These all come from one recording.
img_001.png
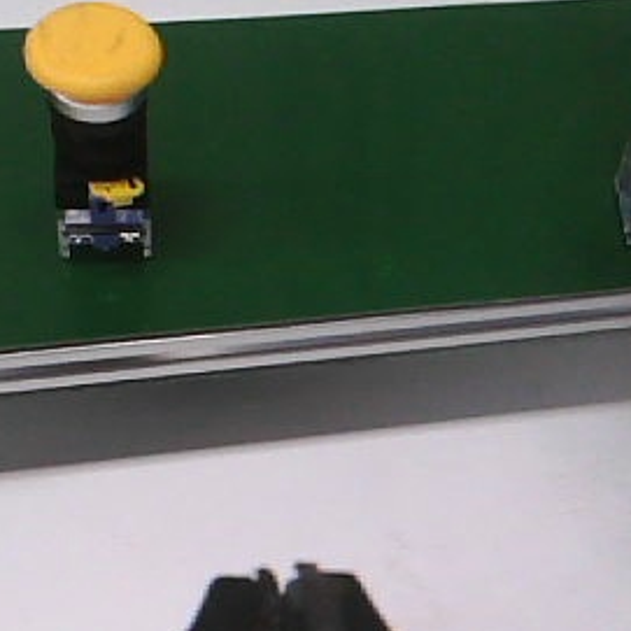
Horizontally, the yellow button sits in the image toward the left.
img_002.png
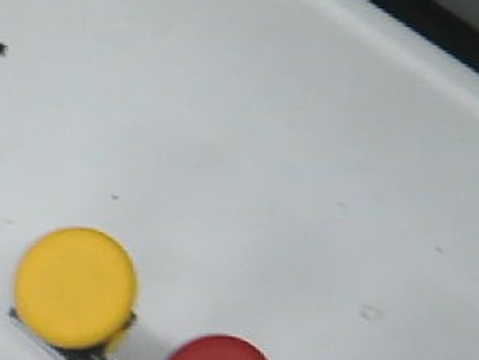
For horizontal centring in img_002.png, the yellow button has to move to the right.
